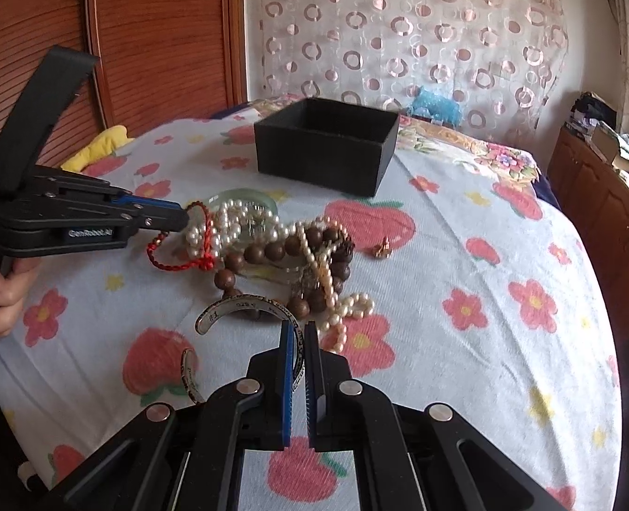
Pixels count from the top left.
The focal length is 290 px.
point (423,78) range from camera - 1.635m
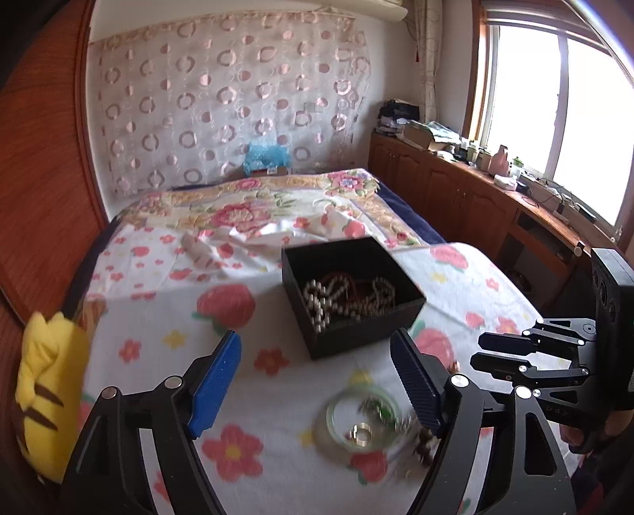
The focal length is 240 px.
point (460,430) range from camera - 0.048m
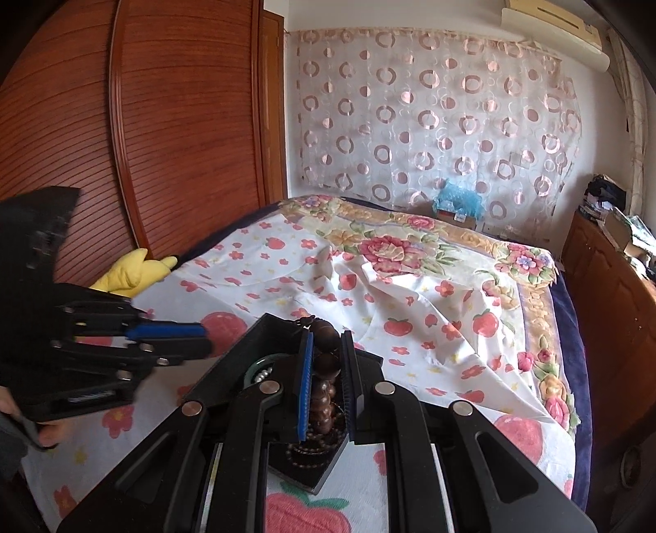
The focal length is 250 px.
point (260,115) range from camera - 1.033m
